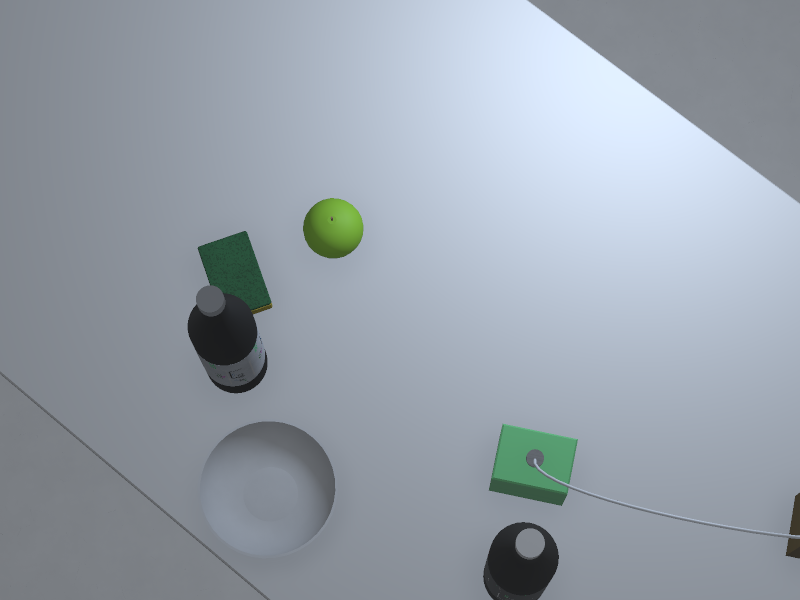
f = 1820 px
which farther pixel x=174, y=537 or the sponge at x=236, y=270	Pixel x=174, y=537.
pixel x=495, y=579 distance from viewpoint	2.0 m.
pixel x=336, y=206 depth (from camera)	2.2 m.
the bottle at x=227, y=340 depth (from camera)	2.0 m.
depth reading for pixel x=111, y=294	2.3 m.
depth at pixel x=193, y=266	2.3 m.
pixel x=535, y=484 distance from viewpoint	2.1 m.
